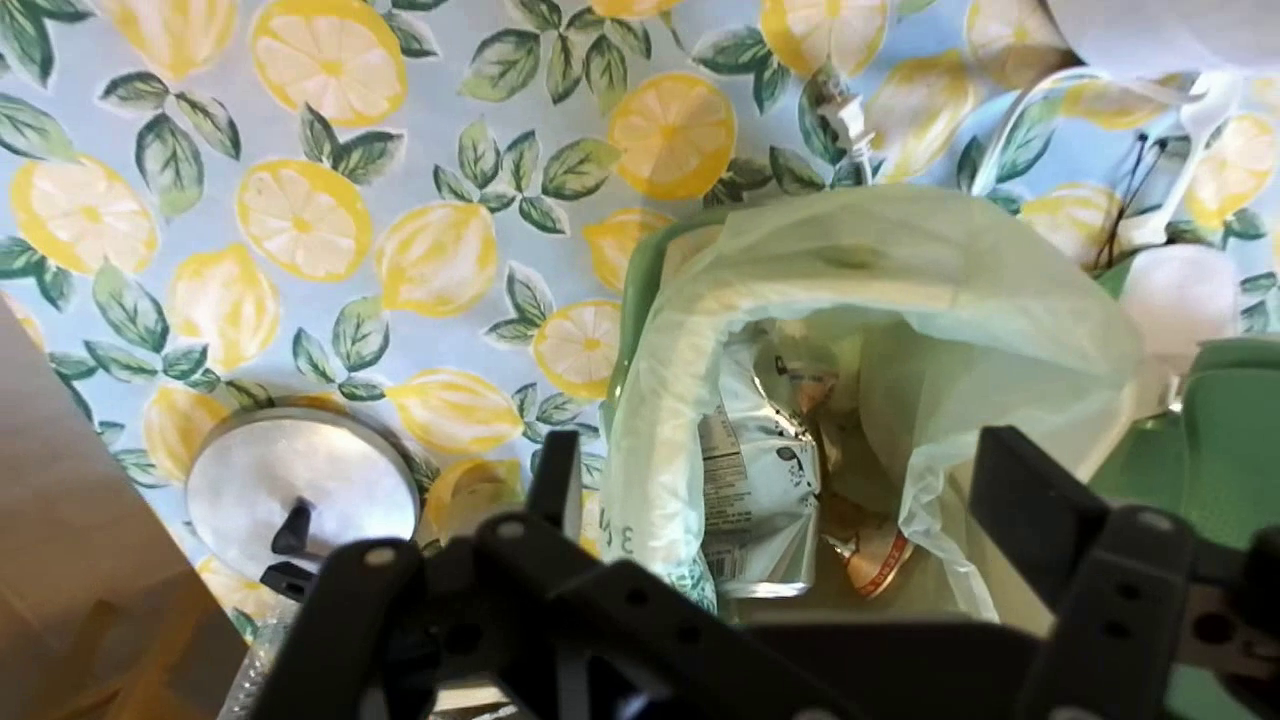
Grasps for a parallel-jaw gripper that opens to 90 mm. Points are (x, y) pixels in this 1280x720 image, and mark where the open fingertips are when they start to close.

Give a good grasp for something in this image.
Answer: [[825, 145], [877, 105]]

